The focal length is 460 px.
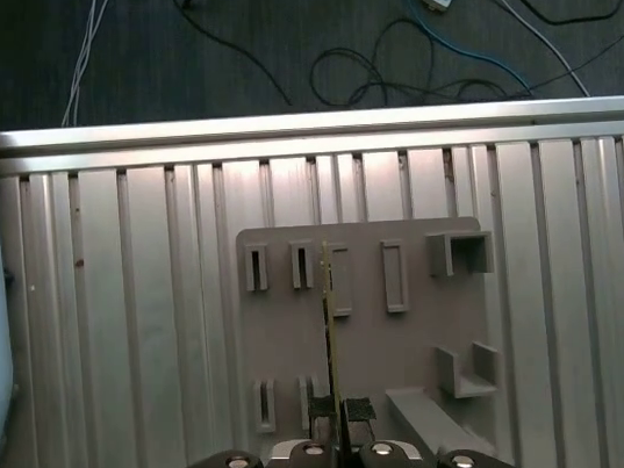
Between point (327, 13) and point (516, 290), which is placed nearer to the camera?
point (516, 290)

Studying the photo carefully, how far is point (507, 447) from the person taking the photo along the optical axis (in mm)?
393

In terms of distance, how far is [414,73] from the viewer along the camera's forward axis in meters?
1.272

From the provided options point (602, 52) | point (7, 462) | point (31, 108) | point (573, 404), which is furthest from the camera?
point (602, 52)

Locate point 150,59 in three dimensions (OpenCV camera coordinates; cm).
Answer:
(-43.1, -46.5, 122.8)

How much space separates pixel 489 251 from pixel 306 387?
0.586 ft

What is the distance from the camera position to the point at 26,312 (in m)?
0.372

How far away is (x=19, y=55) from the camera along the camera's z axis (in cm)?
121.2

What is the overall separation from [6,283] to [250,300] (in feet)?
0.620

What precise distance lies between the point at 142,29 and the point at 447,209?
1138mm

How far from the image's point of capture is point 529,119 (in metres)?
0.412

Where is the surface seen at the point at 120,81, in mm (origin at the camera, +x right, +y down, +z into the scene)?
(-509, -404, 1220)

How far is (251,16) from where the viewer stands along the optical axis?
49.24 inches

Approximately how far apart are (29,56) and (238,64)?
21.79 inches

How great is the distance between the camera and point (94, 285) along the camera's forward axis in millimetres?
378

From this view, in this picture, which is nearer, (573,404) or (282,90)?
(573,404)

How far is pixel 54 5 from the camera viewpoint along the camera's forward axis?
1225 mm

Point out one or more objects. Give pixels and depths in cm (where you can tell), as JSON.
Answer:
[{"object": "ram", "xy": [329, 322]}, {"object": "grey fixture plate", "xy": [411, 342], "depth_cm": 38.5}]
